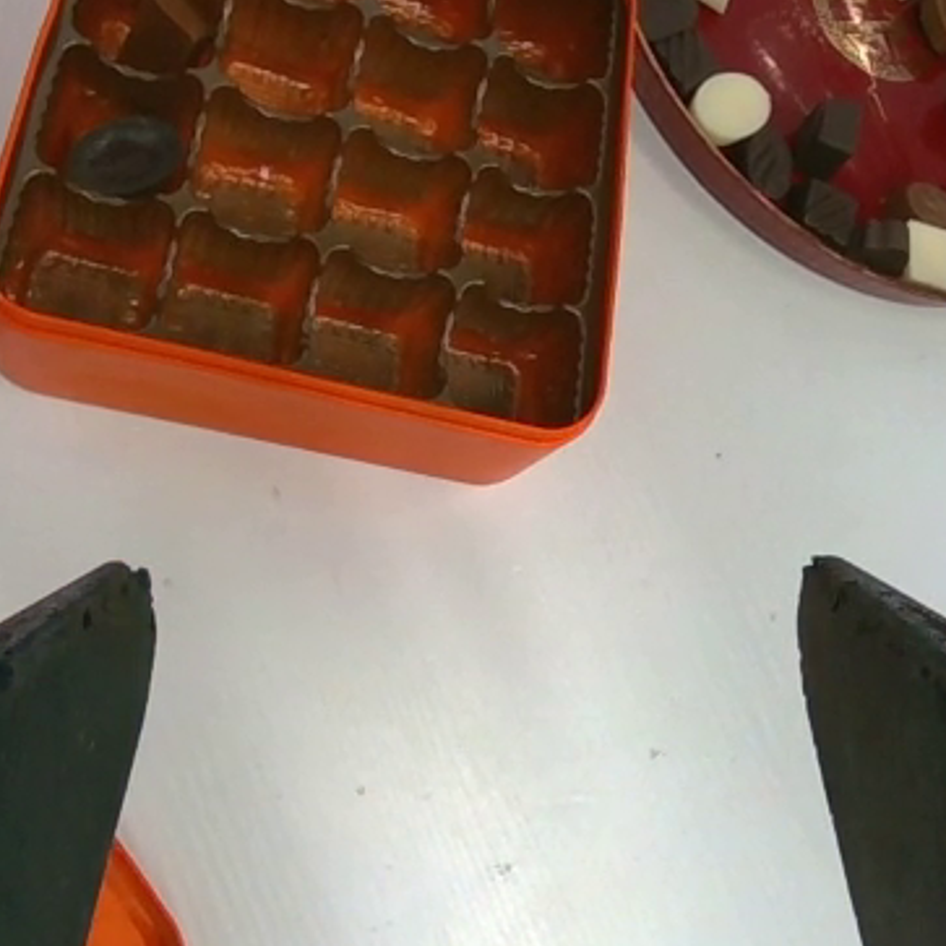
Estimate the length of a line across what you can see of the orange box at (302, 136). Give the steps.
Real span: about 18.3 cm
Edges: (27, 78), (621, 203)
Span in pixels = sqrt((621 - 27)^2 + (203 - 78)^2) = 607 px
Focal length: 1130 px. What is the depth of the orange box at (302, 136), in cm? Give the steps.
Distance = focal length * real span / span in pixels = 1130 * 18.3 / 607 = 34.1 cm
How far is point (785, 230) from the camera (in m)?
0.434
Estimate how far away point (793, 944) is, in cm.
38.0
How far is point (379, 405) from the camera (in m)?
0.321
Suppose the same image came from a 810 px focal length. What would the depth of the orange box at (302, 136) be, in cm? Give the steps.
Distance = focal length * real span / span in pixels = 810 * 18.3 / 607 = 24.4 cm
